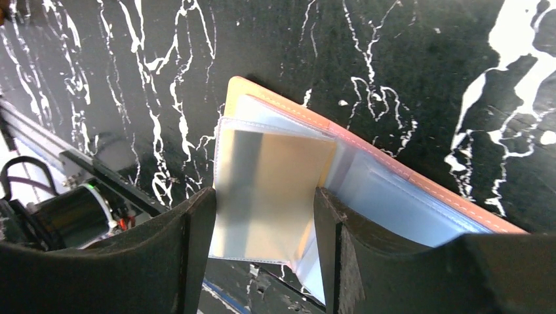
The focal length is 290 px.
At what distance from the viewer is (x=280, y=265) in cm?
19.9

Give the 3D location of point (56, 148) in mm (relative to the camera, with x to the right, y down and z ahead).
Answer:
(-299, -16, 379)

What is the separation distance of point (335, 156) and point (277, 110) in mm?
38

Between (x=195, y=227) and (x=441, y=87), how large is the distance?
0.11m

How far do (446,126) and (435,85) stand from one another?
0.02 meters

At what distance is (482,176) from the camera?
108 mm

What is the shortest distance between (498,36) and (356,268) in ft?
0.28

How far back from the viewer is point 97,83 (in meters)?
0.25

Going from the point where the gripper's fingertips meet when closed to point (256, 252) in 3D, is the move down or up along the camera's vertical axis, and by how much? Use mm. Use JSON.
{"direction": "down", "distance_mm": 35}

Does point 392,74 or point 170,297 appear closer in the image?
point 170,297

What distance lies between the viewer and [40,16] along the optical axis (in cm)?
26.1

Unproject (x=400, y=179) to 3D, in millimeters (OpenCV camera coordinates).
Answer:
(52, 8, 120)

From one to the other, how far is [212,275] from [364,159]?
8.16 inches

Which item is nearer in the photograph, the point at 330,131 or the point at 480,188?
the point at 480,188

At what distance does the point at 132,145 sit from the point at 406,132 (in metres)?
0.23

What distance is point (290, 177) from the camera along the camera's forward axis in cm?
13.9

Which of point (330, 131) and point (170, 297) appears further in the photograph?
point (330, 131)

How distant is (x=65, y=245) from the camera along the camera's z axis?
27.8 cm

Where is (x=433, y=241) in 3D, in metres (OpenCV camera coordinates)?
(0.066, 0.034, 0.120)

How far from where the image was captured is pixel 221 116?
0.577ft

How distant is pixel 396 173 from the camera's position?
0.12 m

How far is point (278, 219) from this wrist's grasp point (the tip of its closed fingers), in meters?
0.02

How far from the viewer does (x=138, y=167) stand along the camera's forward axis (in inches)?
10.36

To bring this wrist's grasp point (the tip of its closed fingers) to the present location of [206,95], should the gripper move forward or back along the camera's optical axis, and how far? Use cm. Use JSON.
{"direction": "forward", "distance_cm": 2.7}

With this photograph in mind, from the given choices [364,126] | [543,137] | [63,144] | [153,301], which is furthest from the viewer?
[63,144]

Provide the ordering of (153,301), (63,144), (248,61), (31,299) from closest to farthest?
(31,299)
(153,301)
(248,61)
(63,144)

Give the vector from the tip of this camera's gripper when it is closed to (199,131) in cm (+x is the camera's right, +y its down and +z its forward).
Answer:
(-4.6, -3.7, 4.4)
